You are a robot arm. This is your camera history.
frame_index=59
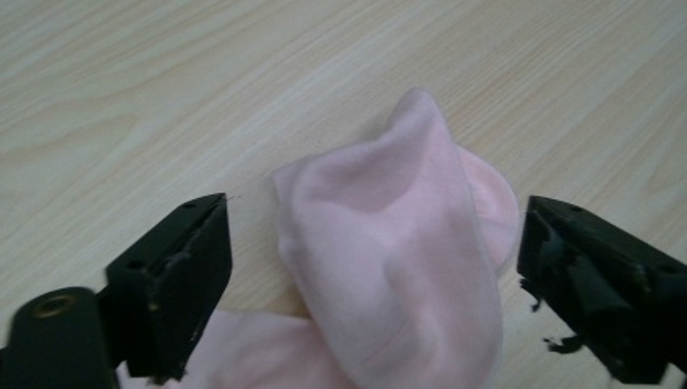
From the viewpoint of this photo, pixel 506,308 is six inches away.
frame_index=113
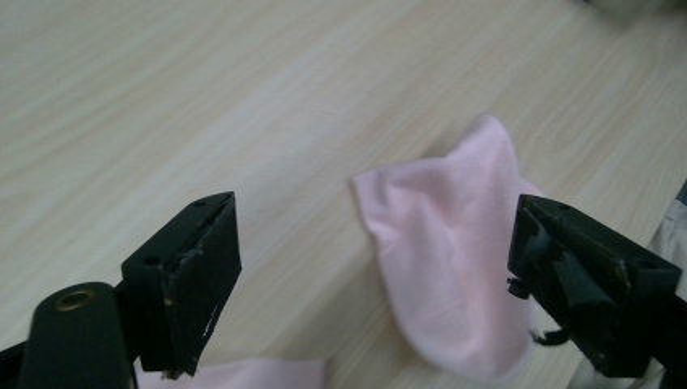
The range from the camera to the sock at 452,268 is seven inches.
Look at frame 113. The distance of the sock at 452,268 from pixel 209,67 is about seven inches.
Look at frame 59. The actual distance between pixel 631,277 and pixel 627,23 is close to eight inches.
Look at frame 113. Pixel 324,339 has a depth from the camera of six inches.
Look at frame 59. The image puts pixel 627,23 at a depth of eight inches.
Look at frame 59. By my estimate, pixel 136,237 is six inches from the camera.
